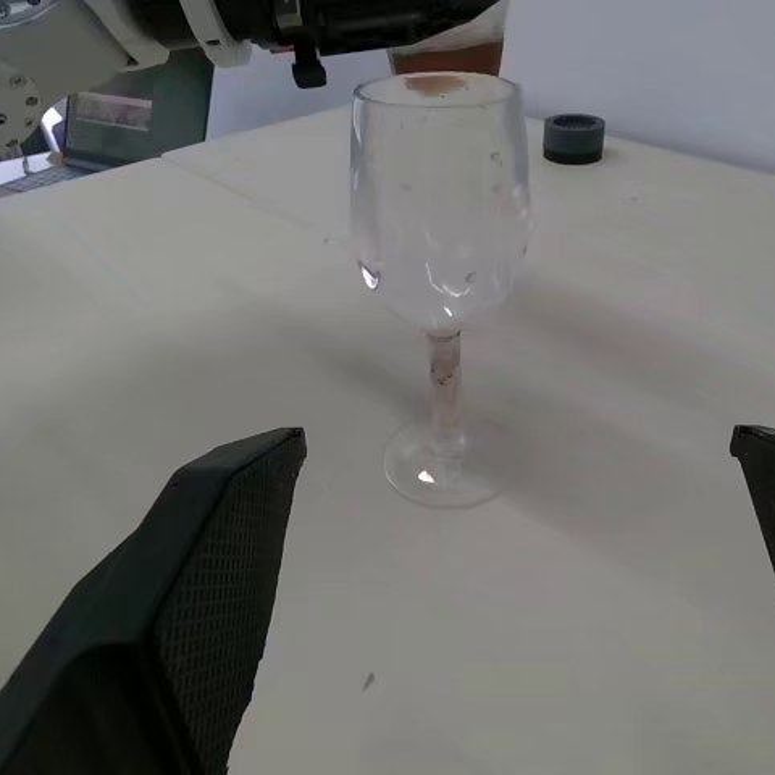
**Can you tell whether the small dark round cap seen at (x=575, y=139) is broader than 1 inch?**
yep

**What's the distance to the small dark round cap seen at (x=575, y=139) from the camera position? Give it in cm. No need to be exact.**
about 63 centimetres

